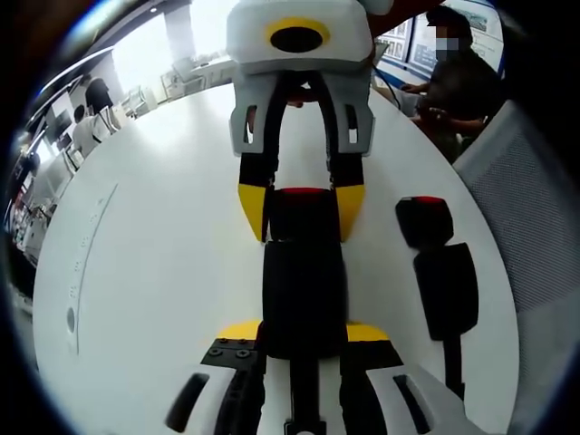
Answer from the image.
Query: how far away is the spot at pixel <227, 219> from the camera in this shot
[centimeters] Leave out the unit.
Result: 17
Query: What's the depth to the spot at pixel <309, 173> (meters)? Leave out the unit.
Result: 0.20
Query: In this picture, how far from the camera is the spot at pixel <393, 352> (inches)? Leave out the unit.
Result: 3
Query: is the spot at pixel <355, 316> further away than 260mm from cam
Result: Nope
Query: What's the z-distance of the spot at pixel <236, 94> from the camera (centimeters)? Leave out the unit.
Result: 11
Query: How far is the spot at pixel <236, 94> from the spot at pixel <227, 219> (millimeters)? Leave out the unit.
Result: 110
